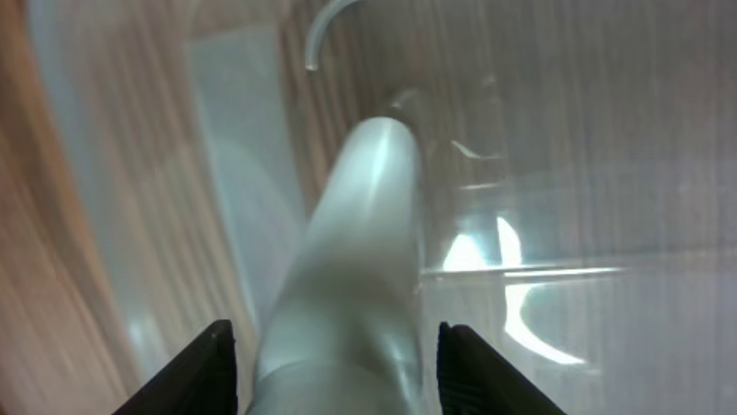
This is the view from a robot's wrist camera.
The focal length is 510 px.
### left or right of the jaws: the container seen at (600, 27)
right

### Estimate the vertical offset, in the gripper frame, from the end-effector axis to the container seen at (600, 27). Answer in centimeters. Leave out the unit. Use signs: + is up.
4.4

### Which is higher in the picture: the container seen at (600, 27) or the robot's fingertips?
the container seen at (600, 27)

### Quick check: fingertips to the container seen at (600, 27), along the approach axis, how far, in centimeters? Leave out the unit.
8.8

